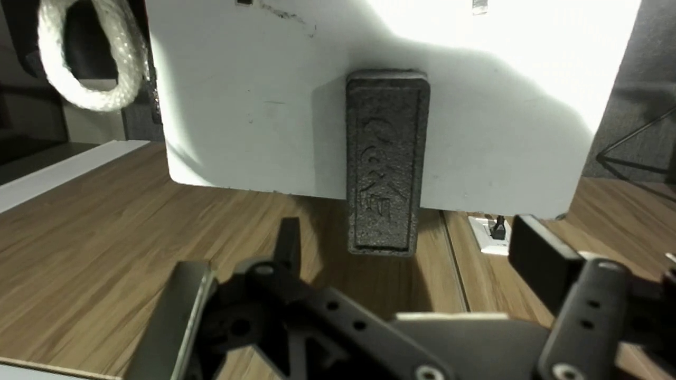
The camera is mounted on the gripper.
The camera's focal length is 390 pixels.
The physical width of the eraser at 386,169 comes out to 5 cm.
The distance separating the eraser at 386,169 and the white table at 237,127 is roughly 11 cm.
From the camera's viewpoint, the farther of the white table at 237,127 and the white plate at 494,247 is the white plate.
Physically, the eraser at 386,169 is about 12 cm in length.
